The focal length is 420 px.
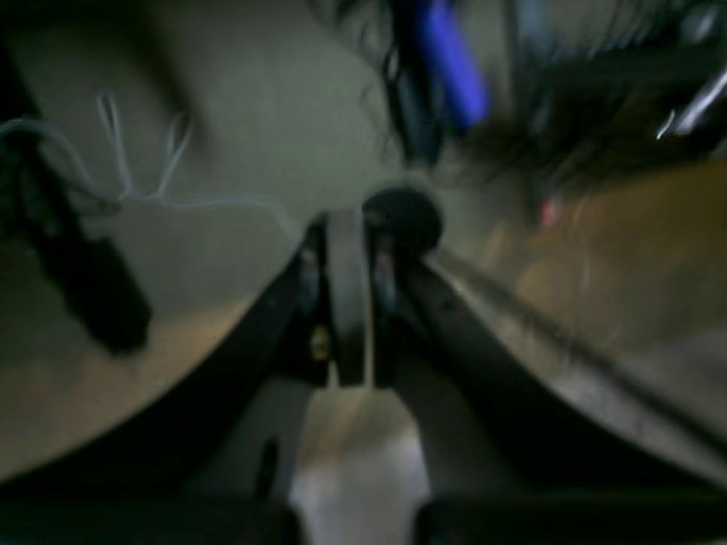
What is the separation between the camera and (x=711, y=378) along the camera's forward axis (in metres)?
1.288

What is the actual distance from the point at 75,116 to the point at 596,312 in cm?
135.9

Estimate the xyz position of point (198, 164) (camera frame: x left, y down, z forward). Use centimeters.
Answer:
(31.9, -20.8, 79.9)

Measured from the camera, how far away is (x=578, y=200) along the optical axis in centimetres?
108.2

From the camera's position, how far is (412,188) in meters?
0.939

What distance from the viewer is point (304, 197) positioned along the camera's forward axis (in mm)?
882

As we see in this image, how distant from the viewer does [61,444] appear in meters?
0.944

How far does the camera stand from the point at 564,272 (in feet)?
3.777

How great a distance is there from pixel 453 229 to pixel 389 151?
0.250 meters

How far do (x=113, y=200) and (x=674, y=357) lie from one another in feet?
5.527

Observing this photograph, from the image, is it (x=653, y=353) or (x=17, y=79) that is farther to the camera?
(x=653, y=353)

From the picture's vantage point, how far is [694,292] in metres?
1.332

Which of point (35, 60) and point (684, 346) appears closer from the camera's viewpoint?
point (35, 60)

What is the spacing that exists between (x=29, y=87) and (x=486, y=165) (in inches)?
35.08

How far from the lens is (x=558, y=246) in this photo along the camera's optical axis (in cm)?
111.5

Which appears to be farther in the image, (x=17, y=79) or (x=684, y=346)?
(x=684, y=346)

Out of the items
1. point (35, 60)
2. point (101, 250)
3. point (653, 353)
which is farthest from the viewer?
point (653, 353)

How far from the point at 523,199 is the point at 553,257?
0.673ft

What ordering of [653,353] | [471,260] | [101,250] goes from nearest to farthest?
[101,250], [471,260], [653,353]

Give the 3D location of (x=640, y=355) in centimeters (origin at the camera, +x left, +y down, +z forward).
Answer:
(-90.9, 27.2, 135.8)

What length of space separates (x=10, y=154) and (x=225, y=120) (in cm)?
36.6

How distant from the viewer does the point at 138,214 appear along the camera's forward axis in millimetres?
800

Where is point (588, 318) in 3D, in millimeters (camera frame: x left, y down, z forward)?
(-669, 137, 1236)
